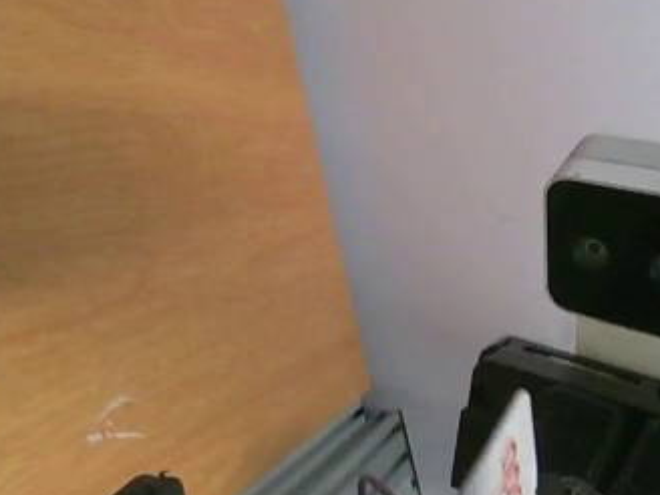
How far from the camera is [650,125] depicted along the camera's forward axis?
675 mm

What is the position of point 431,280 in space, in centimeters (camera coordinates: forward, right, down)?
(76.0, 9.9, 3.2)

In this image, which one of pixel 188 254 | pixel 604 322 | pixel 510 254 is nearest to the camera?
pixel 604 322

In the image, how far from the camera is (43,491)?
35.9cm

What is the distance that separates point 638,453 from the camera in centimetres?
18.0

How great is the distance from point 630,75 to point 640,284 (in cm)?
55.0

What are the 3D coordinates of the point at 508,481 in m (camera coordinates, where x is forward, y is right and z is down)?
(0.114, 0.026, 0.034)

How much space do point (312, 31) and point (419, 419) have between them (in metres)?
0.40

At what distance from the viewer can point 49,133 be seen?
411mm

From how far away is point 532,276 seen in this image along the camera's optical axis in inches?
28.62

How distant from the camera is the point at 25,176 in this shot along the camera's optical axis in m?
0.39

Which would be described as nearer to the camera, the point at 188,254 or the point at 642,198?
the point at 642,198

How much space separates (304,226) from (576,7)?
31.1 cm

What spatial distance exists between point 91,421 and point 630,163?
306mm

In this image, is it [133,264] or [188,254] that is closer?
[133,264]

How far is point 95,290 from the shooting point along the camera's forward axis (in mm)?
420

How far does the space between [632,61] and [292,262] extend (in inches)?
13.56

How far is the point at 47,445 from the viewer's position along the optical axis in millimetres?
367

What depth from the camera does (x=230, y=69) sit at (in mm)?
619

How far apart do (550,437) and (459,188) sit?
565 millimetres

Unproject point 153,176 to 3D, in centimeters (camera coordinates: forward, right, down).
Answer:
(49.1, -10.9, -4.4)

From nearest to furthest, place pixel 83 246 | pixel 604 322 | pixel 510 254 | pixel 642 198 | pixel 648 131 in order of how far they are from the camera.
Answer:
pixel 642 198, pixel 604 322, pixel 83 246, pixel 648 131, pixel 510 254

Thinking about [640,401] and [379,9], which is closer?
[640,401]
